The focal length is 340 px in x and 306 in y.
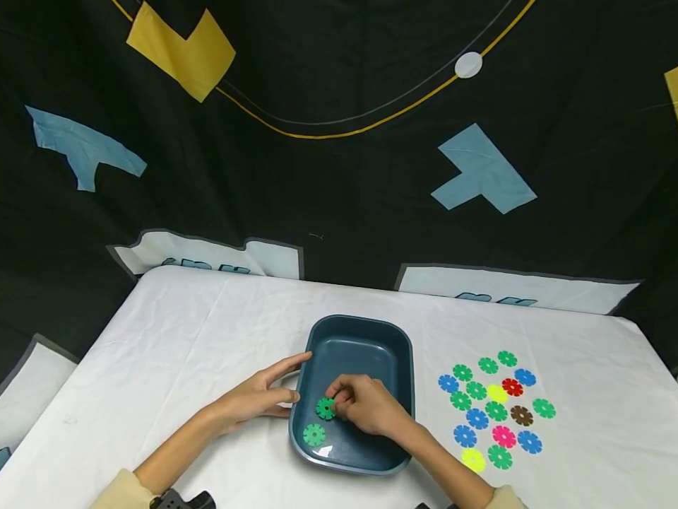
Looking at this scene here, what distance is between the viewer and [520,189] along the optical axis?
502 millimetres

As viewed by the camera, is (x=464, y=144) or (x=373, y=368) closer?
(x=464, y=144)

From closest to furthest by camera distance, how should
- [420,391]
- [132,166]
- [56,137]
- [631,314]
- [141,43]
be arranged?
[141,43] → [56,137] → [132,166] → [420,391] → [631,314]

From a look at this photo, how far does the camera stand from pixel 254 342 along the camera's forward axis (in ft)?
1.955

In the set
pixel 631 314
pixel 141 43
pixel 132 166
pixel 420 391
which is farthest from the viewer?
pixel 631 314

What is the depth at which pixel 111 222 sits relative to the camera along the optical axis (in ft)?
1.808

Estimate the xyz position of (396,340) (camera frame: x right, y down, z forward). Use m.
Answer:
(0.092, 0.155, 0.560)

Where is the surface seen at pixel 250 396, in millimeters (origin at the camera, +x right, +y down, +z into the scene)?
(-115, 205, 441)

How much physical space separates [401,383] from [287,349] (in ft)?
0.656

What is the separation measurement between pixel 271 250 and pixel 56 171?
369mm

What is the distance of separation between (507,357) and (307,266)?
40.5 centimetres

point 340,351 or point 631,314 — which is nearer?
point 340,351

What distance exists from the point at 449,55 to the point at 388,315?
1.569ft

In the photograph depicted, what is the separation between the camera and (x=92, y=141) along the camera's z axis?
46.5 centimetres

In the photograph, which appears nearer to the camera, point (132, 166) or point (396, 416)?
point (396, 416)

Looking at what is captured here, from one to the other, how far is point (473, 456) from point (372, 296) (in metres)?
0.328

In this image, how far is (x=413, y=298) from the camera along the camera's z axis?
71.8cm

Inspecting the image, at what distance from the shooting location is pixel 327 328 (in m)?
0.569

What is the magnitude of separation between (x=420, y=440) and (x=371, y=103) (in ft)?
1.465

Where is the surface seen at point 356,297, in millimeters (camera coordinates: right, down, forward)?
(35, 99, 703)

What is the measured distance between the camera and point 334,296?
69.7 cm

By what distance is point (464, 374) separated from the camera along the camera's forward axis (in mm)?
593

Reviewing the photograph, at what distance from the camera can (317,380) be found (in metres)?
0.547
